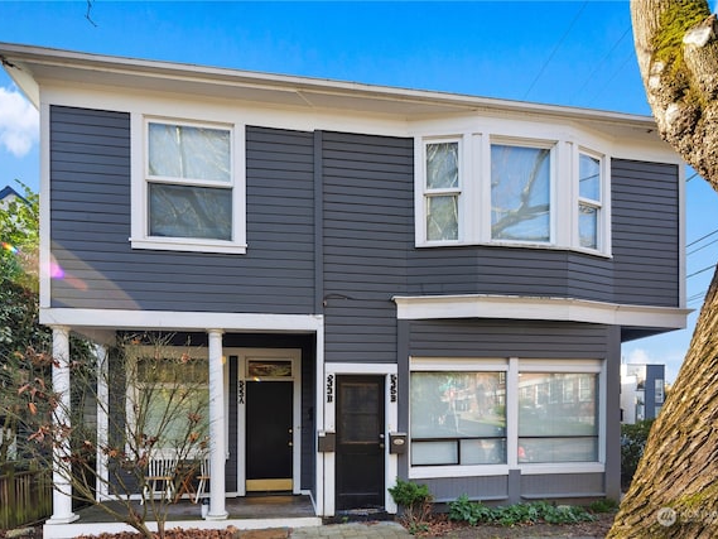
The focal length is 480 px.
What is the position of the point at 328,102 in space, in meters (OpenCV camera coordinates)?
(-0.41, -2.23, 6.35)

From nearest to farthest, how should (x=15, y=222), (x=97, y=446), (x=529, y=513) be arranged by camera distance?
(x=97, y=446)
(x=529, y=513)
(x=15, y=222)

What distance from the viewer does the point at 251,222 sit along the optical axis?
630cm

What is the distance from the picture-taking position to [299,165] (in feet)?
21.2

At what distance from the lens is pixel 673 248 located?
769cm

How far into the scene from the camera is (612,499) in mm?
7035

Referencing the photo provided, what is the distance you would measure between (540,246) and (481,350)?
166 cm

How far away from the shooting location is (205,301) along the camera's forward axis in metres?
6.11

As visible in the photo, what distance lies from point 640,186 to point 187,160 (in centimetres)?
681

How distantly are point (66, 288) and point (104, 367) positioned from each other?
160 cm

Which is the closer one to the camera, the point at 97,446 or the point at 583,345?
the point at 97,446

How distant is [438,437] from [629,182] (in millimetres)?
4901

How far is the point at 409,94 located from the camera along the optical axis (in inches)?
248

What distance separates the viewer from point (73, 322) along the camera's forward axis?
5699 mm

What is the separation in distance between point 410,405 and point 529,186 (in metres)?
3.54

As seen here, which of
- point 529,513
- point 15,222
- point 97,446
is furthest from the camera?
point 15,222

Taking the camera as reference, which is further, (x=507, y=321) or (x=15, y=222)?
(x=15, y=222)

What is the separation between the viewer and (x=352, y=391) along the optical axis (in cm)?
650

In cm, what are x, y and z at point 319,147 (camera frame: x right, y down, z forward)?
(-54, -168, 650)

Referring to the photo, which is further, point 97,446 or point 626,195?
point 626,195

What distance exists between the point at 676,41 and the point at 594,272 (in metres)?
5.44

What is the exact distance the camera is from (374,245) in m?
6.63

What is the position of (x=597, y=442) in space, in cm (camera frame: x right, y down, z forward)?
(359, 260, 727)
